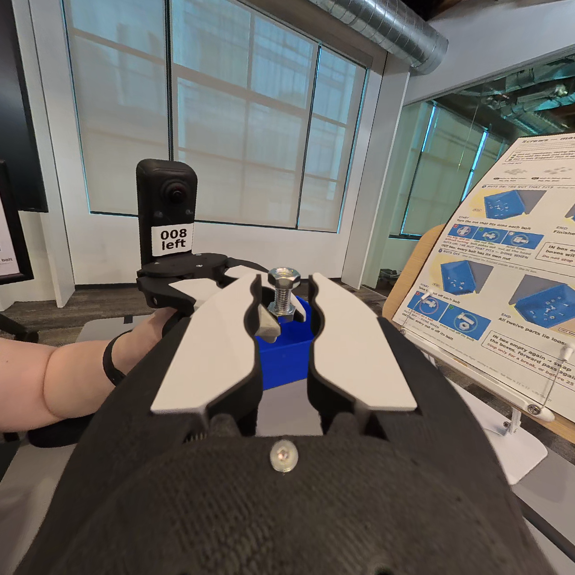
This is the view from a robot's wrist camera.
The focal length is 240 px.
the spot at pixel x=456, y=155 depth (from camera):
4.26 m
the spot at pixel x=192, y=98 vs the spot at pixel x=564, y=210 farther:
The spot at pixel x=192, y=98
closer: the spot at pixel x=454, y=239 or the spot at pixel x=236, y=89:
The spot at pixel x=454, y=239
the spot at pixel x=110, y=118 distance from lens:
2.16 m
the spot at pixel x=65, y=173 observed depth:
2.09 m
